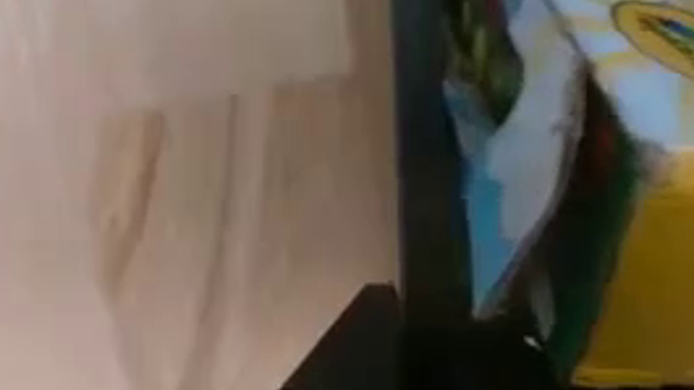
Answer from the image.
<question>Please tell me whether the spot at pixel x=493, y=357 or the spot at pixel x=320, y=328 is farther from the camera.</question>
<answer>the spot at pixel x=320, y=328</answer>
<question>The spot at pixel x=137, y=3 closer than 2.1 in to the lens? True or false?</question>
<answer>false</answer>
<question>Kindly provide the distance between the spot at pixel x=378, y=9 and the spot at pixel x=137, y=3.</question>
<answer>1.4 in</answer>
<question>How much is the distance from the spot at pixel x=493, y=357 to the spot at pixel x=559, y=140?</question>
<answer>0.9 in</answer>
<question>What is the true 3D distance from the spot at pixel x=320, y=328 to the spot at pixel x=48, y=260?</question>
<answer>1.7 in</answer>
